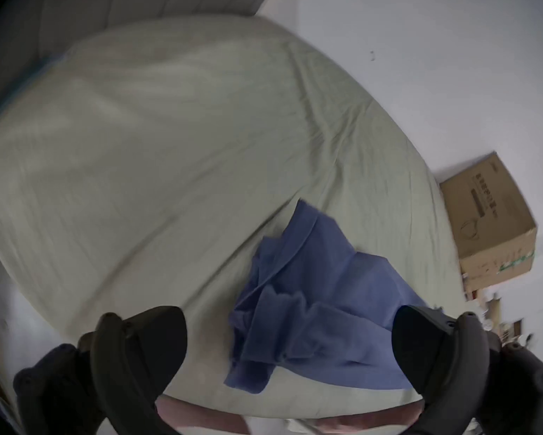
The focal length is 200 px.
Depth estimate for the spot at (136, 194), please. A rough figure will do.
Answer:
Maybe 14 cm.
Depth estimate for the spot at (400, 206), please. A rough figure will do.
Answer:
Maybe 40 cm.
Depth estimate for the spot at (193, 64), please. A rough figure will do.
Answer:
Maybe 24 cm.
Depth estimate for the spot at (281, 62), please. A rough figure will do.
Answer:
Maybe 39 cm.
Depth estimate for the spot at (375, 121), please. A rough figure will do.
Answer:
Maybe 59 cm.
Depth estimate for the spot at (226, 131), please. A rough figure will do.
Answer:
Maybe 21 cm.
